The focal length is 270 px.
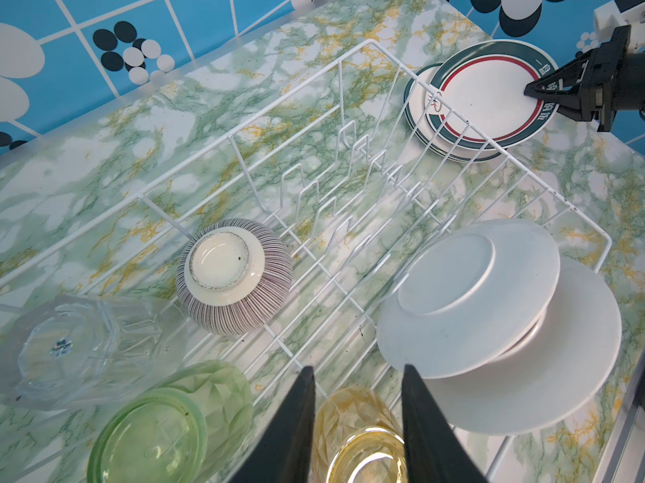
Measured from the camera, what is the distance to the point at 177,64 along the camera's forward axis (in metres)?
0.45

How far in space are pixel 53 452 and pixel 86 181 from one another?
0.852 feet

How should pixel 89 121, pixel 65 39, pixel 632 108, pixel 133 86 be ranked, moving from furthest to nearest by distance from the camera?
1. pixel 133 86
2. pixel 89 121
3. pixel 65 39
4. pixel 632 108

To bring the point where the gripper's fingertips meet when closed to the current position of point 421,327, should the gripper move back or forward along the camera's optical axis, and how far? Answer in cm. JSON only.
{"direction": "forward", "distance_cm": 12.2}

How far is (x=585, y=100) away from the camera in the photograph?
0.27m

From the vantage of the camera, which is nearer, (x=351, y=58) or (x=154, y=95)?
(x=154, y=95)

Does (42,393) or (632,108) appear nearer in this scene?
(42,393)

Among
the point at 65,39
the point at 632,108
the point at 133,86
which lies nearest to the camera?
the point at 632,108

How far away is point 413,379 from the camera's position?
0.274 ft

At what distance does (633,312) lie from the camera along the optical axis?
32.4cm

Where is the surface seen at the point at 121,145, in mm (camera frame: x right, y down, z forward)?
(-254, -117, 381)

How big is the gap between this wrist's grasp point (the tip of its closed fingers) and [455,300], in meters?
0.14

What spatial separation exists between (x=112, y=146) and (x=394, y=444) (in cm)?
44.4

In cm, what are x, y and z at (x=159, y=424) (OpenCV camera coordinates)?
(-9.8, 10.5, 19.1)

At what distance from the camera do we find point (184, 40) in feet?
1.41

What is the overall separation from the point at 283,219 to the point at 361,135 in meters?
0.17

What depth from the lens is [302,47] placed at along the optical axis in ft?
1.46

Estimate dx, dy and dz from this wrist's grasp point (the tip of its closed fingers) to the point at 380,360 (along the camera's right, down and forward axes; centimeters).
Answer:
(5.7, 8.0, 21.3)

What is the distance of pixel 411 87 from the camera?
0.39 m

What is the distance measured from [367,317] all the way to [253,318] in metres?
0.12

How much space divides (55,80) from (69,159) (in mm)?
96

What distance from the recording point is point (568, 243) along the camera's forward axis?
1.151 feet

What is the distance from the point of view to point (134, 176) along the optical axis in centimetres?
36.9

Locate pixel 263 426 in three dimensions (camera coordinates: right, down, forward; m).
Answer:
(-0.055, 0.173, 0.294)

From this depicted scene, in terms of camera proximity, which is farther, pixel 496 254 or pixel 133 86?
pixel 133 86

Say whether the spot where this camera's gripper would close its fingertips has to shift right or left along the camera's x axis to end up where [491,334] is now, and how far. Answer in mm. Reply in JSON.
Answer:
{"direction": "right", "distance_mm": 103}

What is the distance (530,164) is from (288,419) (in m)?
0.49
